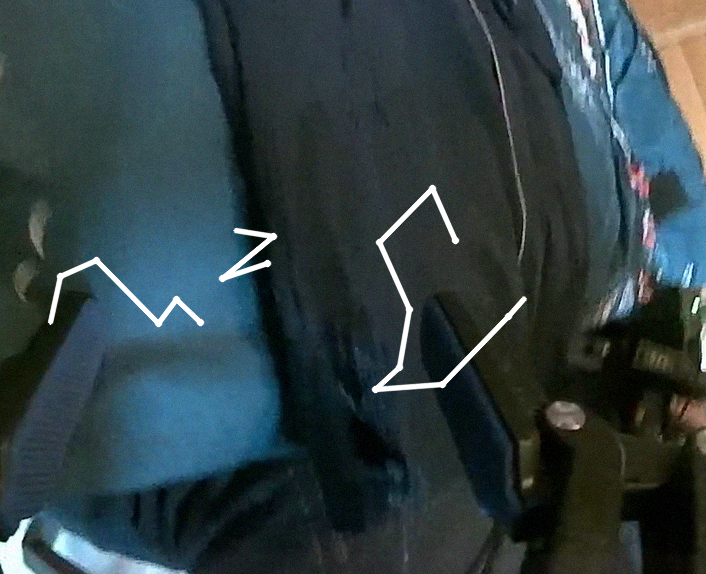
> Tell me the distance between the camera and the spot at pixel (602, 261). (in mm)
464
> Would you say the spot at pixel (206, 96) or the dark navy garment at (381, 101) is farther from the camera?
dark navy garment at (381, 101)
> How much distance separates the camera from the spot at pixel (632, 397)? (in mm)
376
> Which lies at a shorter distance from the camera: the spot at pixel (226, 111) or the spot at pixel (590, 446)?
spot at pixel (590, 446)
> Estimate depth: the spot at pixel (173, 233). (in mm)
114
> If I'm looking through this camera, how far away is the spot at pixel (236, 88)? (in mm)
129
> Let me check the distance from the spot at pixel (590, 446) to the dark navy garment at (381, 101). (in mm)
145
